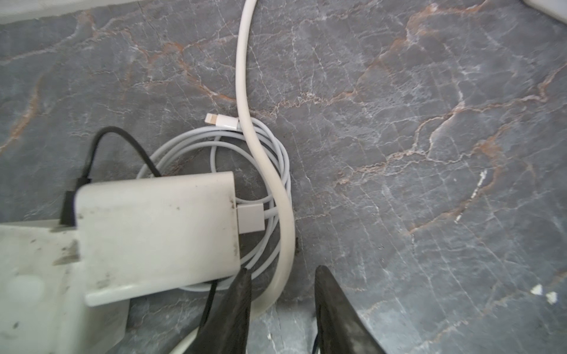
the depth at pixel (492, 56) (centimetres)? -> around 12.4 centimetres
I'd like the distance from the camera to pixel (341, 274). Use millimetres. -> around 109 millimetres
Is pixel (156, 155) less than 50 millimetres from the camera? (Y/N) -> N
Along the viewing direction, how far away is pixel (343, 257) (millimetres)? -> around 110 millimetres
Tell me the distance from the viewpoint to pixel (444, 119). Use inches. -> around 4.7 inches
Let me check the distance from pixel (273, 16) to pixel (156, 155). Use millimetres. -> around 116 millimetres
